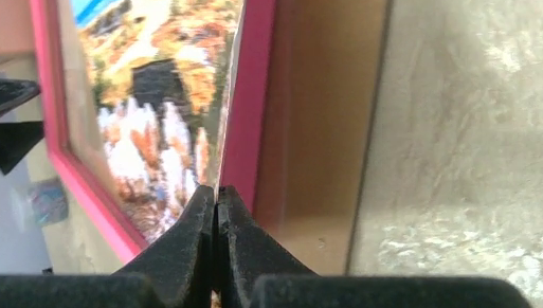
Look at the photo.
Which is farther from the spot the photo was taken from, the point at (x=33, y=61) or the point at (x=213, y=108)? the point at (x=33, y=61)
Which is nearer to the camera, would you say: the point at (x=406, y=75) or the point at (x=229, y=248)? the point at (x=229, y=248)
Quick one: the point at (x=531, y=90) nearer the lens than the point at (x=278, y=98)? Yes.
